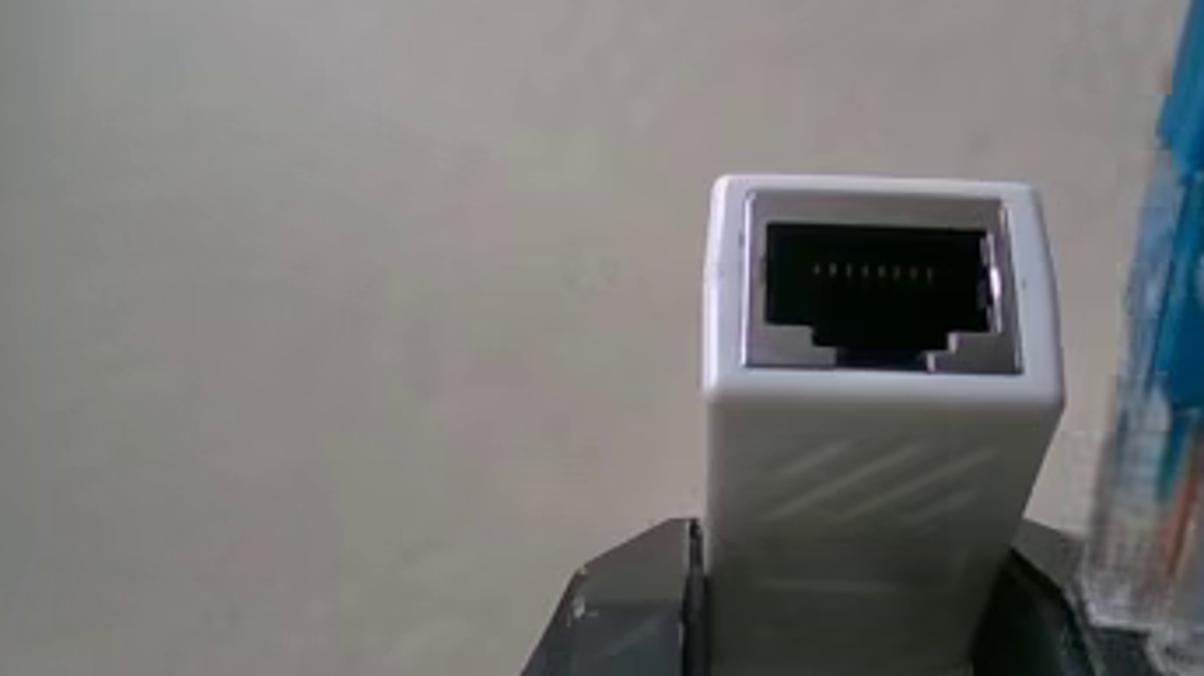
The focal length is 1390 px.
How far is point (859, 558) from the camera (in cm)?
8.7
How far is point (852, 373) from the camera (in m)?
0.077
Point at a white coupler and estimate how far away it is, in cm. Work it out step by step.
Location: (873, 422)
Edge pixels: (708, 429), (1055, 429)
Size in pixels = 1055 - 708 = 347 px
True size ~ 1.9 cm
Depth = focal length * true size / size in pixels = 1390 * 1.9 / 347 = 7.6 cm
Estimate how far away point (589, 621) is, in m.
0.082
